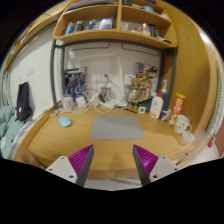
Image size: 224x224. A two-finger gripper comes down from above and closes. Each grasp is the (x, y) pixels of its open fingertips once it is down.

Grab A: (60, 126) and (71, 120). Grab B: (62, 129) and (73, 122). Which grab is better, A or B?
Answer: A

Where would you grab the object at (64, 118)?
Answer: [[58, 125], [71, 120]]

